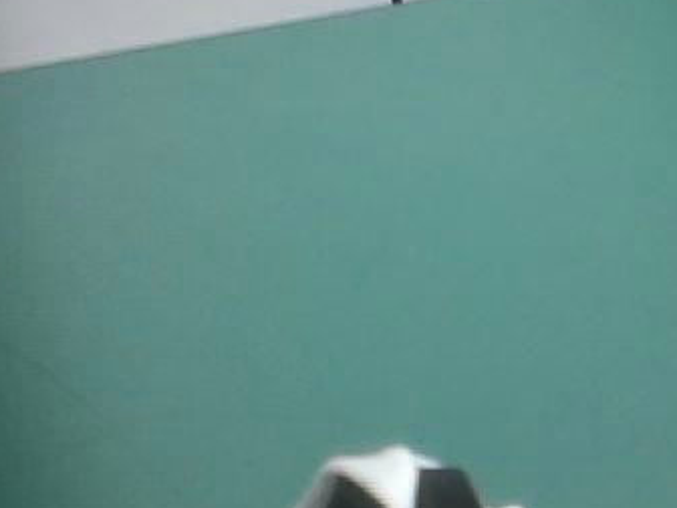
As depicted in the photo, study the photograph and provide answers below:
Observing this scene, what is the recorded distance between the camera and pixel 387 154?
2.361ft

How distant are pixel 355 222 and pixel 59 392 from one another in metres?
0.22

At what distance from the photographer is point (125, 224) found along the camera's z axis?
2.158 feet

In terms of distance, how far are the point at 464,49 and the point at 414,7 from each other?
6.5cm

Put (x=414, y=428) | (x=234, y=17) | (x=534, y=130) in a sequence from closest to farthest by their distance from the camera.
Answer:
(x=414, y=428), (x=534, y=130), (x=234, y=17)

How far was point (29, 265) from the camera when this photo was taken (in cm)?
63.0

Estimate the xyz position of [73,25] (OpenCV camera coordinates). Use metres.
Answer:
(-0.529, -0.459, 2.063)

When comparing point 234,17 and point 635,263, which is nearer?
point 635,263

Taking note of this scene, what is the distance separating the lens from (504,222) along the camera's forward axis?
2.245ft

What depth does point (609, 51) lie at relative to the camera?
81.7 cm

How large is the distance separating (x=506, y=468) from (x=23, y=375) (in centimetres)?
27.9

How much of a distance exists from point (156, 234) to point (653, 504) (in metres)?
0.35

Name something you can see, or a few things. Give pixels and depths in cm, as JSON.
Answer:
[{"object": "teal-green cover", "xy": [369, 204], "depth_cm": 68.6}]

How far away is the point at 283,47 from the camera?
0.79 meters

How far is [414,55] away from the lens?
2.608 feet

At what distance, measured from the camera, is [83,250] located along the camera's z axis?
64.1cm

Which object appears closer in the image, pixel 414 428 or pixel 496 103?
pixel 414 428

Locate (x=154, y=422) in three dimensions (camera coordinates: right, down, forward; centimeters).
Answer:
(-10.3, 9.5, 56.5)
